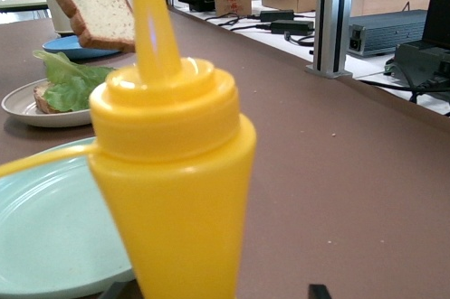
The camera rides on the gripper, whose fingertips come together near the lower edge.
the top bread slice located at [96, 7] lateral offset relative to the gripper (inches; count right as positive): -7
distance from fingertips to the plate located at [36, 238] (inches): 7
Image-frame vertical shift to point the jaws at the top bread slice located at [96, 7]: up
